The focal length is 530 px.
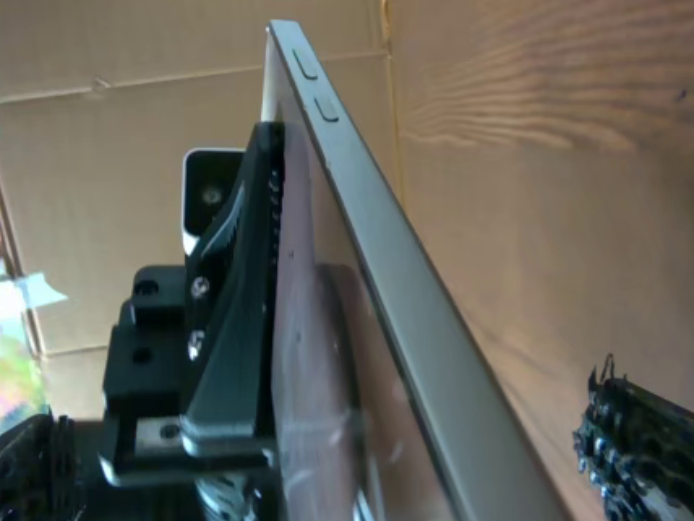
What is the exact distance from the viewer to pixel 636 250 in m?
0.31

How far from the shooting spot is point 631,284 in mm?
321

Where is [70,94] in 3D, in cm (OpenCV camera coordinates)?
(-37.3, -22.3, 67.5)

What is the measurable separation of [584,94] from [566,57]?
0.03 metres

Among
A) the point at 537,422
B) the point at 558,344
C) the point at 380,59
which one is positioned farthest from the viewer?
the point at 380,59

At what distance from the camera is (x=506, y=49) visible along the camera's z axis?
0.42 metres

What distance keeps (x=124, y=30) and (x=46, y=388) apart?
21.19 inches

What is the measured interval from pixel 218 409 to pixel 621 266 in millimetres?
279

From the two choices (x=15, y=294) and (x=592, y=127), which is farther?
(x=15, y=294)

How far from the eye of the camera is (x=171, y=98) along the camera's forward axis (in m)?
0.69

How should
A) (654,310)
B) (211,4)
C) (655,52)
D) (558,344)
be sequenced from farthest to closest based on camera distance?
(211,4) → (558,344) → (654,310) → (655,52)

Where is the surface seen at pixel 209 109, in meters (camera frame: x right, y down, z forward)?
(-0.189, -0.208, 0.707)

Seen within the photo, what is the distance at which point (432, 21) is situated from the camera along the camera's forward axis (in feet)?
1.87

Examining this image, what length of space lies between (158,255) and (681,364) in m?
0.65

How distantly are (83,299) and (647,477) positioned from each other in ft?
2.62

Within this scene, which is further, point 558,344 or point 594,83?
point 558,344

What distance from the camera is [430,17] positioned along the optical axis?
574 millimetres

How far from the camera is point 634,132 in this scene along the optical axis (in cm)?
29.7

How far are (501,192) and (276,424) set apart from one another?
0.38 m

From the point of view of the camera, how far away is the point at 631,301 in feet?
1.06

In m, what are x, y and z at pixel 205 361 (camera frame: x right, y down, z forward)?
(-0.036, 0.025, 0.130)

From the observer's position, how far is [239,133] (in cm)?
72.3

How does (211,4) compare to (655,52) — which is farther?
(211,4)
